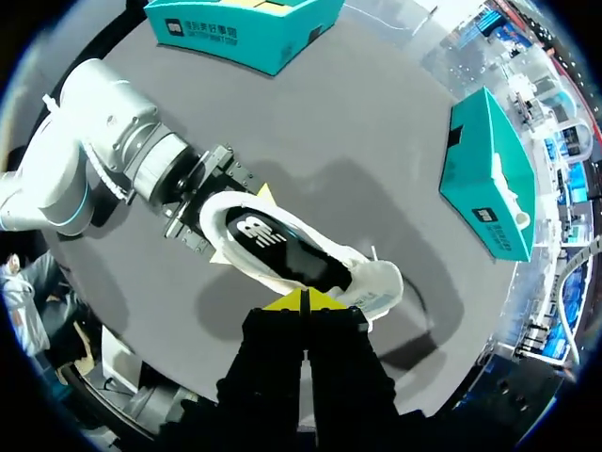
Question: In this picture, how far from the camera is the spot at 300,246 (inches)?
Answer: 9.8 inches from the camera.

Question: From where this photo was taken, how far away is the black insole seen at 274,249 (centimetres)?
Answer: It's roughly 24.8 centimetres from the lens.

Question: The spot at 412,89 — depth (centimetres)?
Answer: Approximately 36.0 centimetres.

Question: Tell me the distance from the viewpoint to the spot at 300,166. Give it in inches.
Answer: Estimated at 11.8 inches.

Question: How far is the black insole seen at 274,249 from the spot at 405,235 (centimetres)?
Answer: Close to 23.6 centimetres.

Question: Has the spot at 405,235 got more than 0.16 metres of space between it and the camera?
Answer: Yes

